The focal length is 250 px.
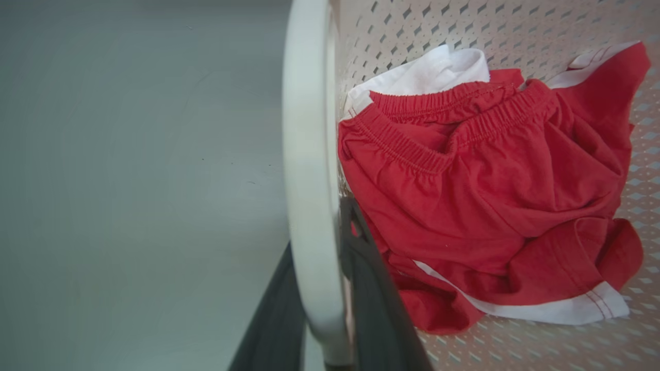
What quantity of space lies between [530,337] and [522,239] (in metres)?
0.07

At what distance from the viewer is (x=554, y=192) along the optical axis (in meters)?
0.17

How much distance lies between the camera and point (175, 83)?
0.23 meters

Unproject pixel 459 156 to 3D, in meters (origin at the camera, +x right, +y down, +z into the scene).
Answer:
(0.088, -0.028, 0.170)

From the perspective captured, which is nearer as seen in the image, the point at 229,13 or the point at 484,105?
the point at 484,105

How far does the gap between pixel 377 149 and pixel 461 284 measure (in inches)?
4.68

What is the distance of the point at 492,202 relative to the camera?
164 millimetres

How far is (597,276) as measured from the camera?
164mm

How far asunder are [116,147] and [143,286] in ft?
0.41

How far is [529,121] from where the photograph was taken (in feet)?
0.52

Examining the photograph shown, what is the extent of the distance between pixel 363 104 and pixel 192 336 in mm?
234

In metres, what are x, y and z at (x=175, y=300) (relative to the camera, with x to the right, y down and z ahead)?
(-0.135, 0.088, 0.212)

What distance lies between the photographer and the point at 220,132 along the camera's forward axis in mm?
227

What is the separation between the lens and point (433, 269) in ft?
0.60

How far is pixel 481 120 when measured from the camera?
0.17 meters

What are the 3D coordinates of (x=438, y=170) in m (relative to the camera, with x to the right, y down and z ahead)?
(0.068, -0.017, 0.158)

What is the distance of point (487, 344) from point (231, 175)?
0.23 meters

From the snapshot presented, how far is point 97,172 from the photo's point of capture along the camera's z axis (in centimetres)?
21.4

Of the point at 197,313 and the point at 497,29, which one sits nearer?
the point at 497,29

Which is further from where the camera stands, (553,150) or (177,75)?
(177,75)

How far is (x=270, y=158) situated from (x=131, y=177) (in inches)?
4.87
